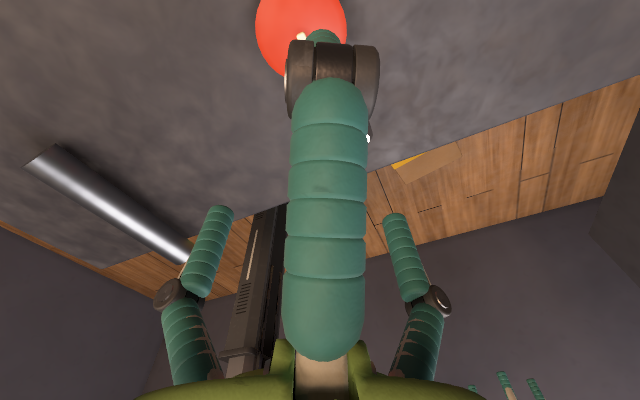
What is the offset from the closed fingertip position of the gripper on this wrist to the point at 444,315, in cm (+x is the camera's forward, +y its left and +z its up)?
(-1.9, -5.7, -6.1)

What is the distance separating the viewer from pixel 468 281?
1548mm

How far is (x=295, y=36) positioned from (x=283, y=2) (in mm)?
29

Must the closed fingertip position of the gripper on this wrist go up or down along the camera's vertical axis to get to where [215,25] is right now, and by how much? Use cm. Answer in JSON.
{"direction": "up", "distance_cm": 17.1}

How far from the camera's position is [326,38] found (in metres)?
0.075

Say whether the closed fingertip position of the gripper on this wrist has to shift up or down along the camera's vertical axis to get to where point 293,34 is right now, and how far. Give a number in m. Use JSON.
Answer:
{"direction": "up", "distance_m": 0.154}

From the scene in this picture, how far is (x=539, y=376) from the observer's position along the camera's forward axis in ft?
3.835

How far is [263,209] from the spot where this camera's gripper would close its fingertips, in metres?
0.352

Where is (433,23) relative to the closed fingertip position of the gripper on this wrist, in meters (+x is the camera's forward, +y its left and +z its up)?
(0.144, -0.123, 0.175)

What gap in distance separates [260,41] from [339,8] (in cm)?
8.4

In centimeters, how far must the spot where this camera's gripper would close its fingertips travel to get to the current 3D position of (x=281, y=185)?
30.4

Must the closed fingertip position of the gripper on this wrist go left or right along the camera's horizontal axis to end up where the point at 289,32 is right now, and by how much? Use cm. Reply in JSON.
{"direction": "left", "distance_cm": 2.7}

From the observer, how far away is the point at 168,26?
0.272 metres

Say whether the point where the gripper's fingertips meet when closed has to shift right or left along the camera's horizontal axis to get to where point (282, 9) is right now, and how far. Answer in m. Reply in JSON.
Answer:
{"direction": "left", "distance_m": 0.032}

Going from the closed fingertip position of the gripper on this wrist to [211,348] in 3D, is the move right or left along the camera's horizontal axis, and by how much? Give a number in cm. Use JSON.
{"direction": "left", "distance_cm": 3.4}

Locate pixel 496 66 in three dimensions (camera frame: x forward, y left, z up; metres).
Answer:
(0.306, -0.207, 0.156)

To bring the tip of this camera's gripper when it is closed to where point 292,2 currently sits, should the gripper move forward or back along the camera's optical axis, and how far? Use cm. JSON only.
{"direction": "forward", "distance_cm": 11.2}

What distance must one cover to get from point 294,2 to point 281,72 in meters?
0.065

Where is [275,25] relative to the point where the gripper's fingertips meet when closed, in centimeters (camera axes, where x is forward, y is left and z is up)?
(12.4, 4.0, 15.9)

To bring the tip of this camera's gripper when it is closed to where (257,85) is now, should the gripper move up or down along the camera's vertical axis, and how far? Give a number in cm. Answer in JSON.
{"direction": "up", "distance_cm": 12.7}
